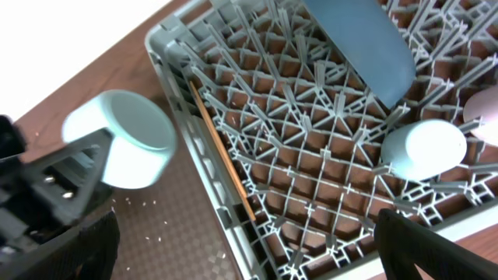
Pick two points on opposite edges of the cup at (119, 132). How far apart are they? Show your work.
Real span ≈ 10.3 cm
Edge pixels: (89, 101), (159, 174)
Span in the image = √((159 - 89)² + (174 - 101)²) = 101 px
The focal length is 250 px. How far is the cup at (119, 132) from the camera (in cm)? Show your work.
Depth = focal length · real span / span in the image = 250 · 10.3 / 101 = 25.5 cm
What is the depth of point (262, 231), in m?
0.405
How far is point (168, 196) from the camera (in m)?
0.472
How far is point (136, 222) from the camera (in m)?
0.483
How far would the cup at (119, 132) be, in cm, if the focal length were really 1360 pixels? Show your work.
Depth = focal length · real span / span in the image = 1360 · 10.3 / 101 = 138.7 cm
